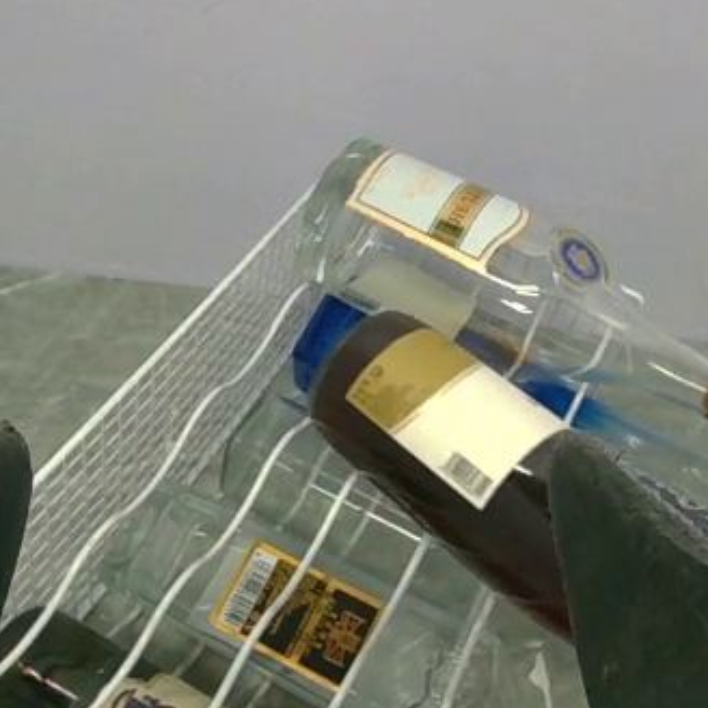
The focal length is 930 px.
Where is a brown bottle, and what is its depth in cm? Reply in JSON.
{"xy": [419, 415], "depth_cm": 39.7}
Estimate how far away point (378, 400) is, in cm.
40.5
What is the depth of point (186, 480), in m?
0.549
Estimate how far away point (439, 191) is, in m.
0.489
